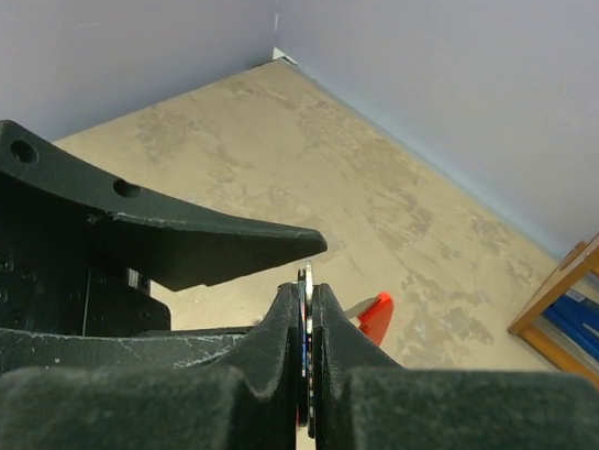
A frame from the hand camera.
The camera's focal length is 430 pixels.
the surface at 166,62 distance to camera (millimeters) = 728
the surface at 556,314 z-depth (millimeters) = 511
shallower of the surface at 379,250 and the surface at 317,2 = surface at 379,250
line length the surface at 166,62 to the surface at 590,350 (millimeters) = 739
distant one of the surface at 590,350, the surface at 137,57 = surface at 137,57
depth at the surface at 125,14 (millimeters) = 636
the surface at 556,314 → the surface at 379,250 length (millimeters) = 229
